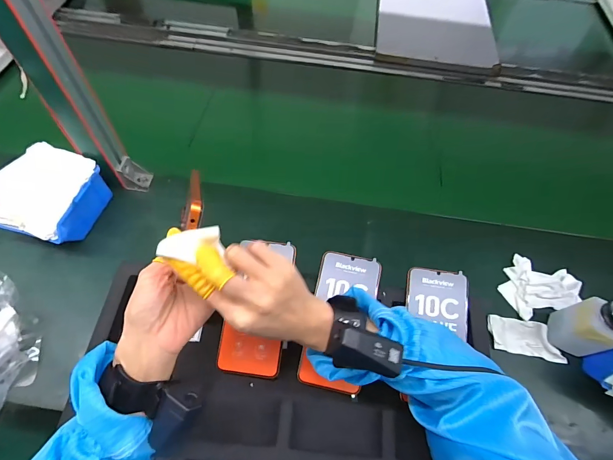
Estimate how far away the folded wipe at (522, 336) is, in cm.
47.4
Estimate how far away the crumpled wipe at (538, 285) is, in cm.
50.8
